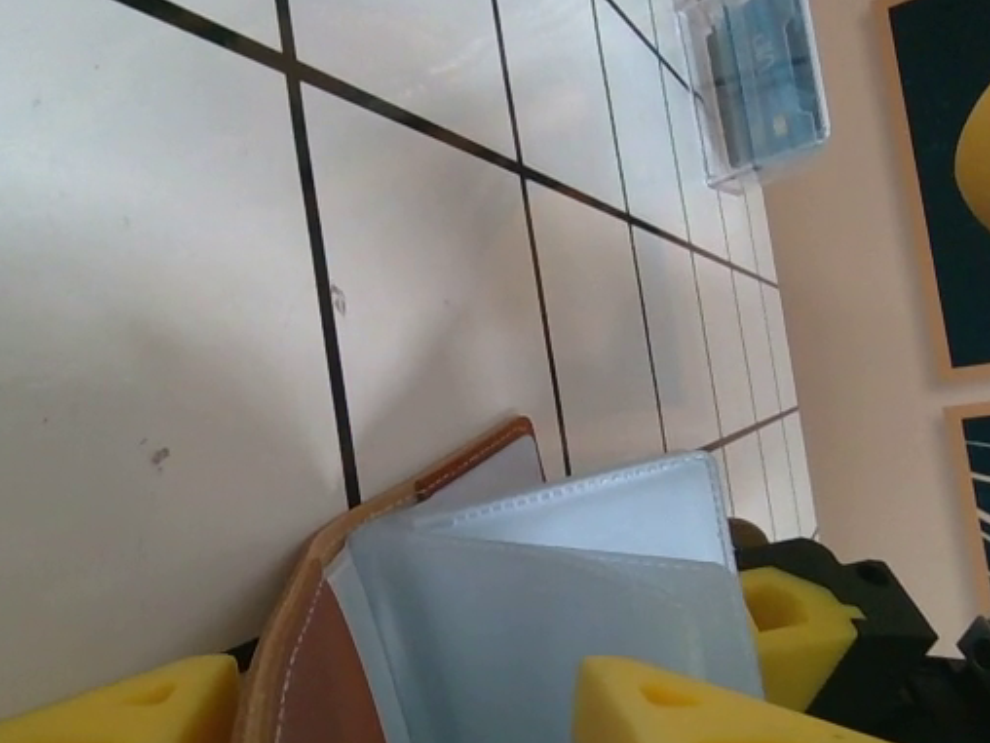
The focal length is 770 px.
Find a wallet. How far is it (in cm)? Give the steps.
Location: (402, 742)
Edges: (260, 645), (753, 645)
Apparent size = 753 - 260 = 493 px
Actual size ≈ 7.2 cm
Depth = focal length · actual size / apparent size = 770 · 7.2 / 493 = 11.2 cm
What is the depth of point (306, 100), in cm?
14.5
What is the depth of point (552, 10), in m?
0.27
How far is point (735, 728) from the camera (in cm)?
7.2
